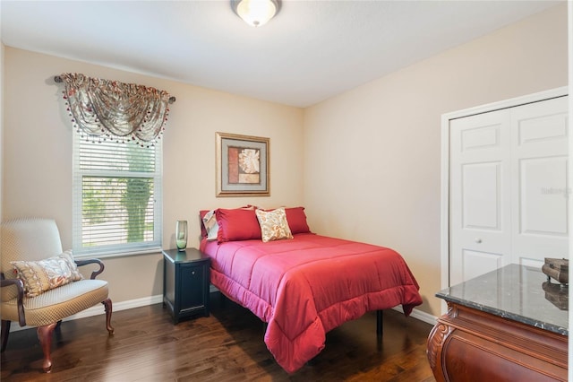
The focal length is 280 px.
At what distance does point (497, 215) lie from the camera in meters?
2.34

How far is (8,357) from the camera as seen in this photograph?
7.09ft

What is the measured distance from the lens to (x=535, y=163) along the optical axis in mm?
2125

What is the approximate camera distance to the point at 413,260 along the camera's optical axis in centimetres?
294

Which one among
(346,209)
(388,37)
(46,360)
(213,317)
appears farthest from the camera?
(346,209)

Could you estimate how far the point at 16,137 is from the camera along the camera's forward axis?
8.57 ft

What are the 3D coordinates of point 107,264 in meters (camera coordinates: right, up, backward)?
(-1.89, -0.78, -3.01)

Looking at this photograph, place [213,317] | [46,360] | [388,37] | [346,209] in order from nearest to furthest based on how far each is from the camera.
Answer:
[46,360] → [388,37] → [213,317] → [346,209]

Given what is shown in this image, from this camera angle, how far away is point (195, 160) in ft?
11.7

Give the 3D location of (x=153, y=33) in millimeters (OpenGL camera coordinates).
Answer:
(-1109, 1311, -2367)

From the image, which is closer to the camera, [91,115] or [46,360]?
[46,360]

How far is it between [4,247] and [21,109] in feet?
4.12

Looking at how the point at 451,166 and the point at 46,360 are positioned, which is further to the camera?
the point at 451,166

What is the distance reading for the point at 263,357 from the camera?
86.5 inches

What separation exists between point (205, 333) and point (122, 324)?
2.83 feet

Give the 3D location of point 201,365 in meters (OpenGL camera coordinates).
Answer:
(-0.62, -1.28, -2.09)

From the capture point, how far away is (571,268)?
1.52 feet

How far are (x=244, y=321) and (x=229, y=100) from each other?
8.93ft

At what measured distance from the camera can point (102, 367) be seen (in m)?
2.06

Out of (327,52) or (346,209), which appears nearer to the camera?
(327,52)

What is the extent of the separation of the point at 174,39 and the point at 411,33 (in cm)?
202

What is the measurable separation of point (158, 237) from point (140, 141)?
112cm

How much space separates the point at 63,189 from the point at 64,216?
27 centimetres
